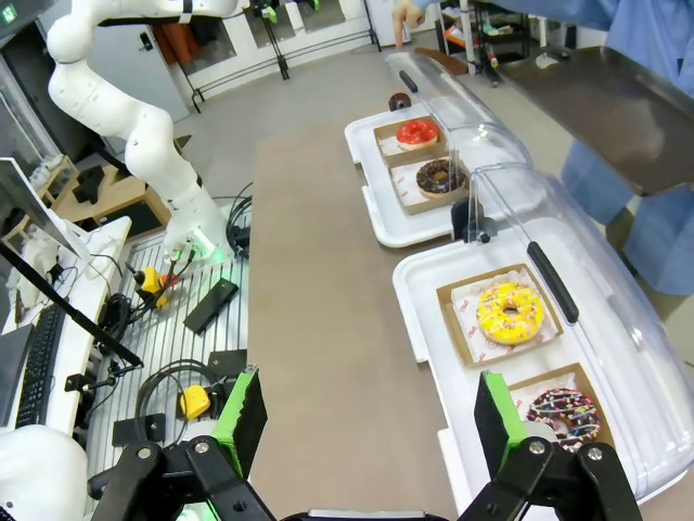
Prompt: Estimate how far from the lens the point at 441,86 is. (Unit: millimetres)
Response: Approximately 632 mm.

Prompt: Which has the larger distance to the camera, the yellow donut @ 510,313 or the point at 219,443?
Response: The yellow donut @ 510,313 is farther.

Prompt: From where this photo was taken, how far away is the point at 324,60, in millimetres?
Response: Its depth is about 3821 mm.

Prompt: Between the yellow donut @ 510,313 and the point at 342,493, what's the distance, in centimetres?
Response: About 32.3 cm.

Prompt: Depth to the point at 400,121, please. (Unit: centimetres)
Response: Somewhere near 91.9 cm.

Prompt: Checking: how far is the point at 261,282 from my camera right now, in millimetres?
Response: Its depth is about 707 mm.

